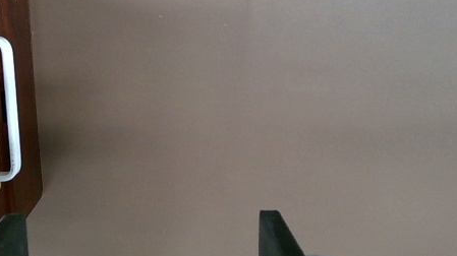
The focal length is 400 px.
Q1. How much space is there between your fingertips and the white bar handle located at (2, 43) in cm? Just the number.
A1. 33

